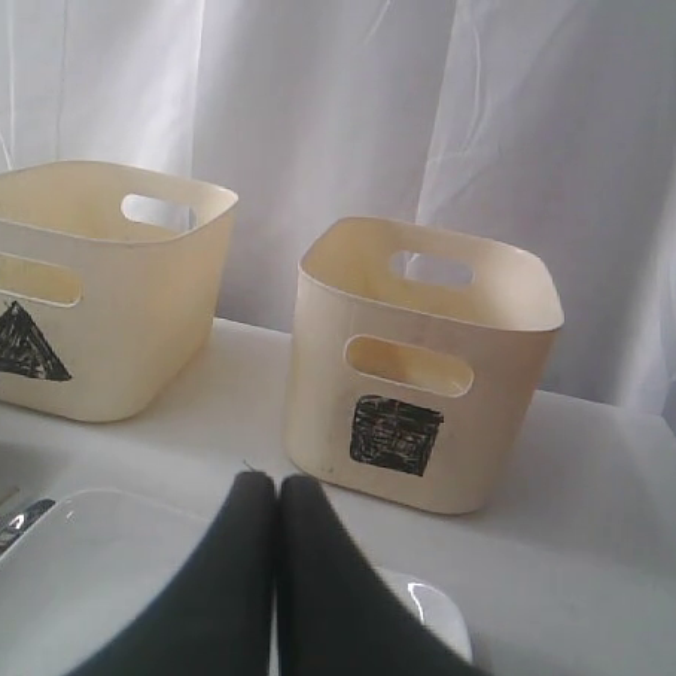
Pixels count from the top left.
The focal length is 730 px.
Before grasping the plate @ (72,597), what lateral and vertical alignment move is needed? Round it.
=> 4 in to the left / 8 in down
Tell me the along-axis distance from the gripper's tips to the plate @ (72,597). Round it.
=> About 8 in
